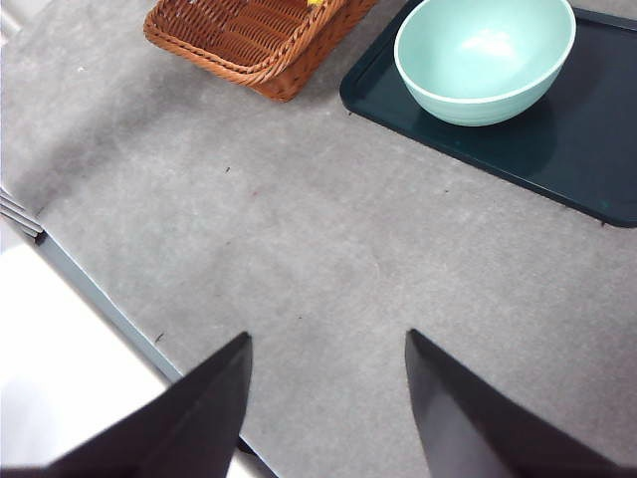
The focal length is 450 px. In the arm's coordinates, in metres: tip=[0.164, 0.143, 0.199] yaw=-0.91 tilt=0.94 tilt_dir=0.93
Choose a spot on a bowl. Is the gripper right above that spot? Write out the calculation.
Bowl: pixel (486, 58)
Where the gripper would land: (426, 430)
Error right in the image: about 0.079 m
Error up in the image: about 0.274 m
Image right, in the arm's axes = (cos(yaw), sin(yaw)) = (cos(-0.91), sin(-0.91)) = (0.614, -0.790)
Image up, in the arm's axes = (-sin(yaw), cos(yaw)) = (0.790, 0.614)
Move = error right * image right + error up * image up = 0.079 * (0.614, -0.790) + 0.274 * (0.790, 0.614) = (0.265, 0.106) m
Goal = tip + move = (0.164, 0.143) + (0.265, 0.106) = (0.429, 0.249) m
Length of the move = sqrt(0.265^2 + 0.106^2) = 0.285 m
Lined up (within 0.02 m)? 0.285 >= 0.02, so no
